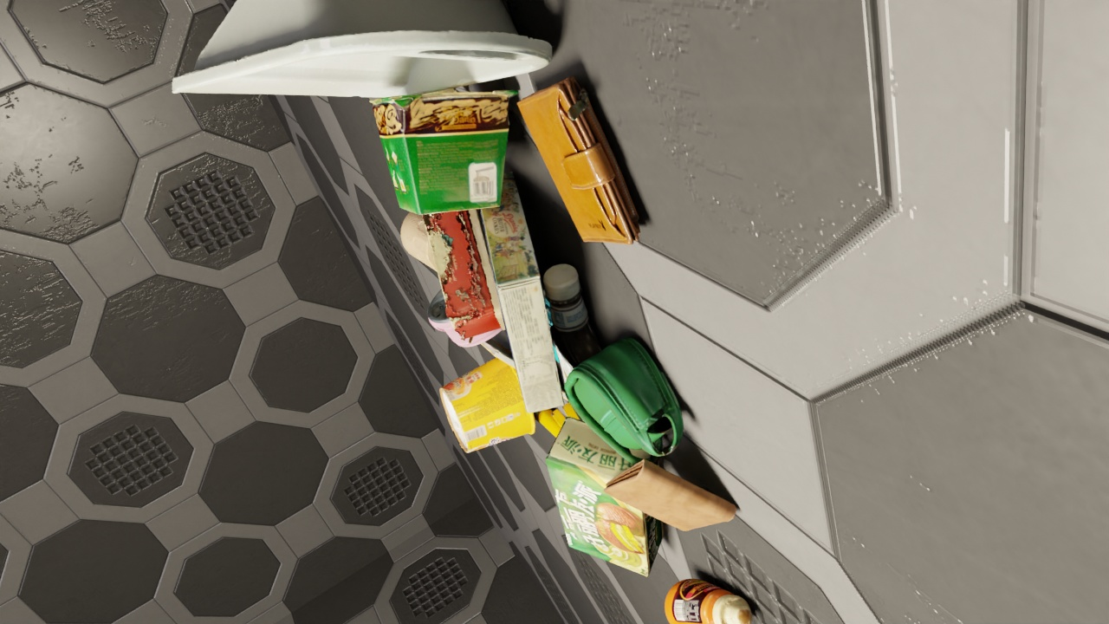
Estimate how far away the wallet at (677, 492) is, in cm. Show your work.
Endpoints: (622, 472), (726, 522)
Physical size ≈ 11.4 cm
Apparent size = √((726 - 622)² + (522 - 472)²) = 115 px
Focal length ≈ 800 px
Depth = focal length × physical size / apparent size = 800 × 11.4 / 115 = 79.3 cm
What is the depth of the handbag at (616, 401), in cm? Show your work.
Endpoints: (594, 355), (665, 456)
Physical size ≈ 12.1 cm
Apparent size = √((665 - 594)² + (456 - 355)²) = 123 px
Depth = focal length × physical size / apparent size = 800 × 12.1 / 123 = 78.7 cm
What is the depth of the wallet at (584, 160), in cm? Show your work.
Endpoints: (551, 85), (620, 244)
Physical size ≈ 13.6 cm
Apparent size = √((620 - 551)² + (244 - 85)²) = 173 px
Depth = focal length × physical size / apparent size = 800 × 13.6 / 173 = 62.9 cm
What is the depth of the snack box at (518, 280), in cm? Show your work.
Endpoints: (504, 178), (554, 409)
Physical size ≈ 24.4 cm
Apparent size = √((554 - 504)² + (409 - 178)²) = 236 px
Depth = focal length × physical size / apparent size = 800 × 24.4 / 236 = 82.7 cm
